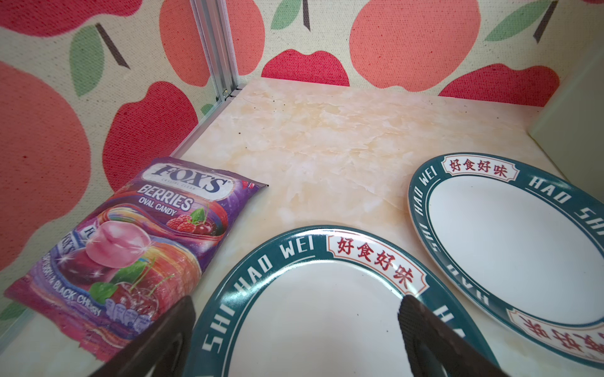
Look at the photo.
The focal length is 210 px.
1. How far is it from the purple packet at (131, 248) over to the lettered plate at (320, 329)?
14.5 centimetres
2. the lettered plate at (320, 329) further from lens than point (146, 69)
no
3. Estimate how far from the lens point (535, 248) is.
18.4 centimetres
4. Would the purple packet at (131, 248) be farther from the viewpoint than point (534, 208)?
no
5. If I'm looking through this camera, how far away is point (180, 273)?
14.7 centimetres
